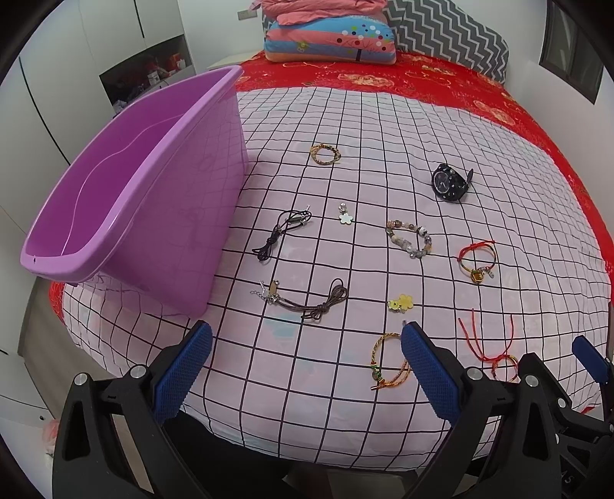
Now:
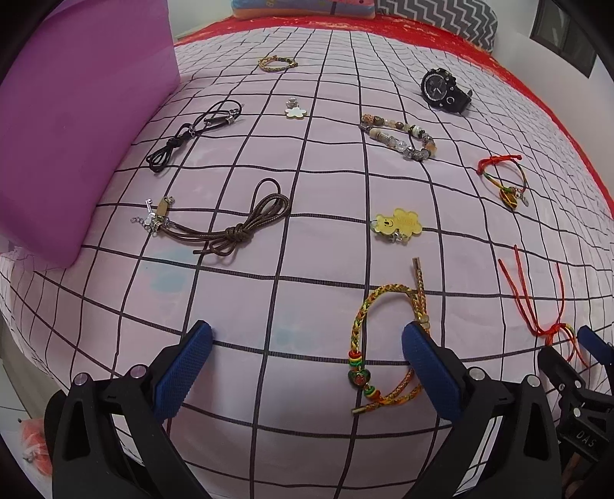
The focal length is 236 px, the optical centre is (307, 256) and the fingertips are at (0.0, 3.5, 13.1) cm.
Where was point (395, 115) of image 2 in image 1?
[409, 216]
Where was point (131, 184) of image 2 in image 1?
[242, 265]
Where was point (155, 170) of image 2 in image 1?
[261, 259]
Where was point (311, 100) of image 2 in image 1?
[354, 205]
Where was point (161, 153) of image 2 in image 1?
[264, 249]
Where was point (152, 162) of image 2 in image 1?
[259, 254]
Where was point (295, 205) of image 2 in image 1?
[350, 292]
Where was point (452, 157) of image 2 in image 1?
[442, 250]
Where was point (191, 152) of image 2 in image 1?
[282, 247]
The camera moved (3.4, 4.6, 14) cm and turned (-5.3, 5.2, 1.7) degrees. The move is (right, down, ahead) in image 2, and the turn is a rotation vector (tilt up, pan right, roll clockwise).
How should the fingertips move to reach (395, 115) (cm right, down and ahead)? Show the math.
In image 1: (409, 216)
Lens distortion: too large to triangulate
Estimated depth: about 19.3 cm
Right of the camera: about 8.8 cm
Down from the camera: about -14.1 cm
Offset = (right, down, depth) - fingertips = (8.8, -14.1, 19.3) - (0.0, 3.5, 13.1) = (8.8, -17.6, 6.2) cm
Between the fingers? no
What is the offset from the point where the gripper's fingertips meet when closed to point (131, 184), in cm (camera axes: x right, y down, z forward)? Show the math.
In image 1: (242, 265)
Lens distortion: too large to triangulate
Estimated depth: about 14.7 cm
Right of the camera: about -14.4 cm
Down from the camera: about -5.9 cm
Offset = (right, down, depth) - fingertips = (-14.4, -5.9, 14.7) - (0.0, 3.5, 13.1) = (-14.4, -9.4, 1.6) cm
Between the fingers? no
